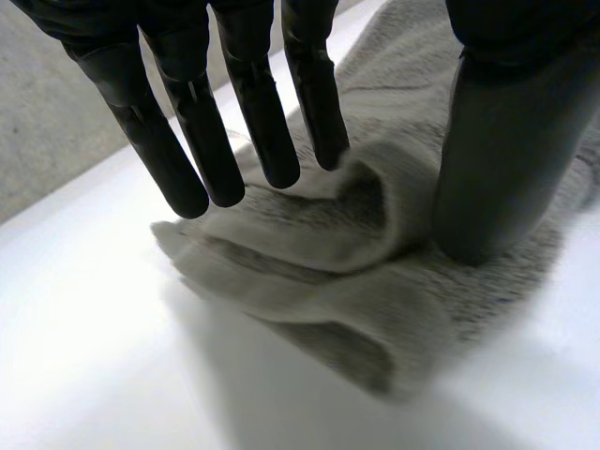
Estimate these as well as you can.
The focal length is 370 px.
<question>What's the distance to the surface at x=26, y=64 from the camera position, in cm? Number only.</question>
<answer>53.1</answer>
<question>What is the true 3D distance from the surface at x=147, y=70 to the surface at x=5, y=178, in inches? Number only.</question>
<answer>10.9</answer>
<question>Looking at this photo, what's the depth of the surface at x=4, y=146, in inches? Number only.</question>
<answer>21.2</answer>
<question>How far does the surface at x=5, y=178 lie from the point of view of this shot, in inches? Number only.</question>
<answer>21.6</answer>
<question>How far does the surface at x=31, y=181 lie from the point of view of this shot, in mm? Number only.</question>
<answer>568</answer>
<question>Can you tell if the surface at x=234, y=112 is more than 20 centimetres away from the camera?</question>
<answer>Yes.</answer>
